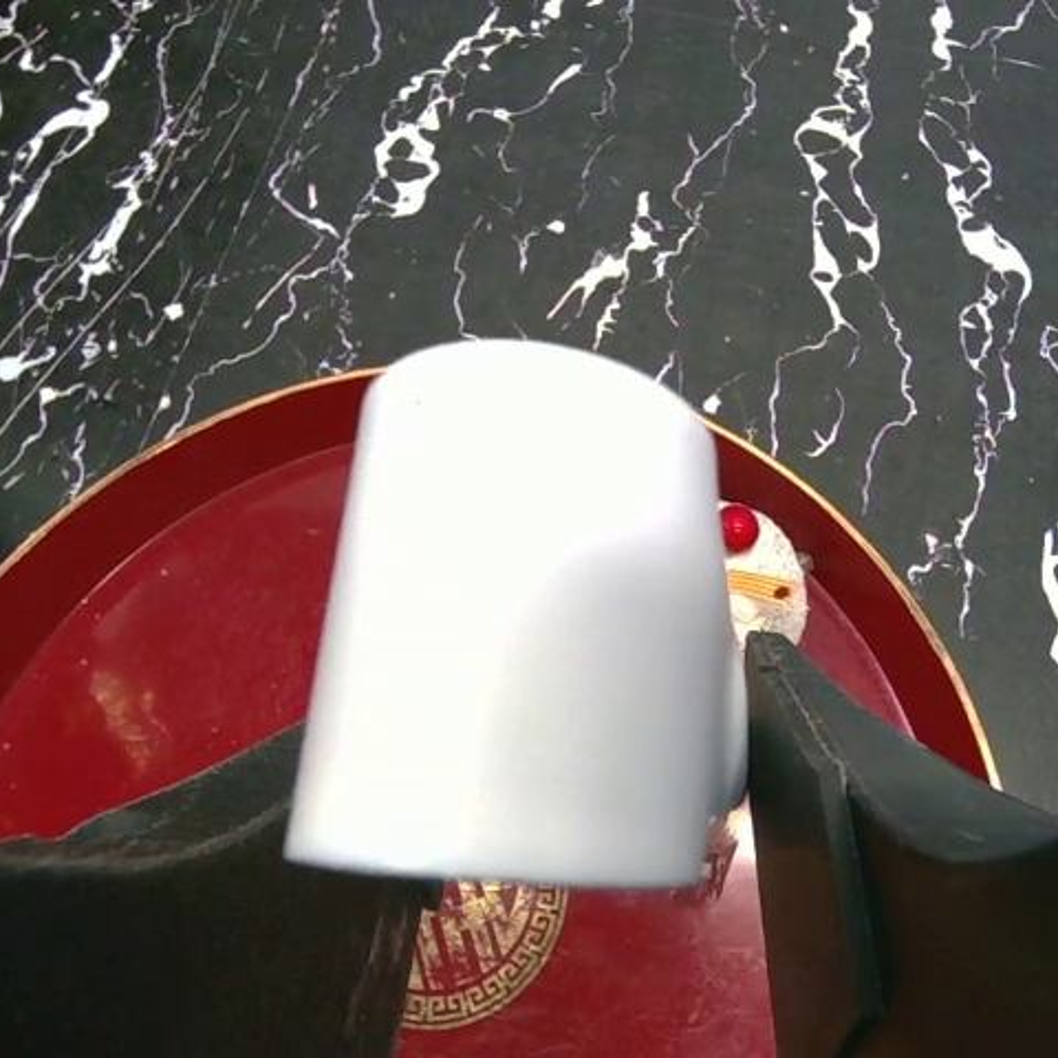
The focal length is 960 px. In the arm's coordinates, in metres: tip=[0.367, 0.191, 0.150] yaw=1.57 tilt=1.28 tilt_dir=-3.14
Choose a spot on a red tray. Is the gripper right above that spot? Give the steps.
Red tray: at (117, 666)
Where the gripper would land: (603, 651)
Offset right in the image ≈ -0.150 m
Offset up in the image ≈ 0.035 m
Image right, in the arm's axes = (cos(yaw), sin(yaw)) = (cos(1.57), sin(1.57)) = (0.001, 1.000)
Image up, in the arm's axes = (-sin(yaw), cos(yaw)) = (-1.000, 0.001)
Move = offset right * image right + offset up * image up = -0.150 * (0.001, 1.000) + 0.035 * (-1.000, 0.001) = (-0.035, -0.150) m
Target = tip + move = (0.367, 0.191) + (-0.035, -0.150) = (0.332, 0.041) m
Length of the move = sqrt((-0.035)^2 + (-0.150)^2) = 0.154 m
Lined up (within 0.02 m)? 0.154 >= 0.02, so no
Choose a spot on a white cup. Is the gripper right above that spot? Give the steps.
White cup: at (525, 710)
Where the gripper would land: (603, 651)
Offset right in the image ≈ -0.004 m
Offset up in the image ≈ -0.023 m
Image right, in the arm's axes = (cos(yaw), sin(yaw)) = (cos(1.57), sin(1.57)) = (0.001, 1.000)
Image up, in the arm's axes = (-sin(yaw), cos(yaw)) = (-1.000, 0.001)
Move = offset right * image right + offset up * image up = -0.004 * (0.001, 1.000) + (-0.023) * (-1.000, 0.001) = (0.023, -0.004) m
Target = tip + move = (0.367, 0.191) + (0.023, -0.004) = (0.390, 0.187) m
Length of the move = sqrt(0.023^2 + (-0.004)^2) = 0.023 m
Lined up (within 0.02 m)? 0.023 >= 0.02, so no
